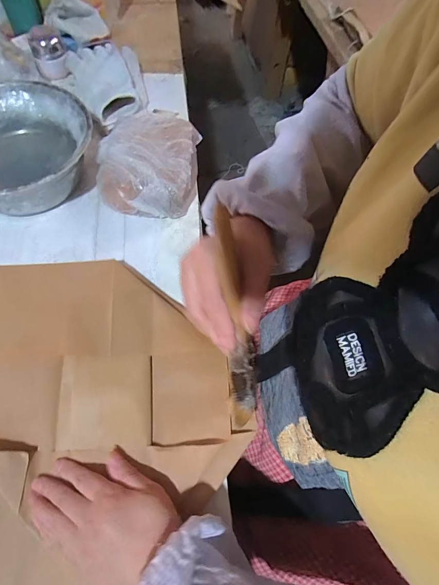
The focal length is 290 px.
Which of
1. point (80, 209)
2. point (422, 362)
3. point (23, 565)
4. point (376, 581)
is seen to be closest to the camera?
point (422, 362)

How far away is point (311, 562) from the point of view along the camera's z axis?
29.6 cm

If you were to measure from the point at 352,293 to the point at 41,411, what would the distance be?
0.306 m

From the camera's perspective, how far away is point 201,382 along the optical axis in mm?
310

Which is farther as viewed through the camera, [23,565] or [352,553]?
[352,553]

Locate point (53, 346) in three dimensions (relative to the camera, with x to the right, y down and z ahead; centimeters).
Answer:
(-18.4, 6.2, 30.2)

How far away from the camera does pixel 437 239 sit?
0.176 m

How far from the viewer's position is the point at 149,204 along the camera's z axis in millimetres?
418

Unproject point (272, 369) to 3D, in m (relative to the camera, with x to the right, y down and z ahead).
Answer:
(0.058, 0.091, 0.332)

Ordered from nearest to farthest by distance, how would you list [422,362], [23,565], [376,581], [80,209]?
1. [422,362]
2. [23,565]
3. [376,581]
4. [80,209]

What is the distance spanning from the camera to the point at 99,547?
196 mm

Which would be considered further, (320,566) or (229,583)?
(320,566)

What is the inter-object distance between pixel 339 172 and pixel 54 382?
355mm

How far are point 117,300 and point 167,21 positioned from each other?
27.66 inches

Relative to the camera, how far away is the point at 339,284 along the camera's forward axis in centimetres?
21.0

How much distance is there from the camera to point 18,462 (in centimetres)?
24.4

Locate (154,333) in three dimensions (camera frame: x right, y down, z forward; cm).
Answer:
(-7.6, 5.0, 32.5)

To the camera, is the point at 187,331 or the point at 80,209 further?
the point at 80,209

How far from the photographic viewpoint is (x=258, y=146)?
1.780 m

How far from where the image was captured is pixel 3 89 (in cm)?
47.6

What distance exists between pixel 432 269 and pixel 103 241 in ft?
1.259

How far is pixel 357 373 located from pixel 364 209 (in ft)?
0.378

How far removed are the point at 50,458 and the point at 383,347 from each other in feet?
1.007
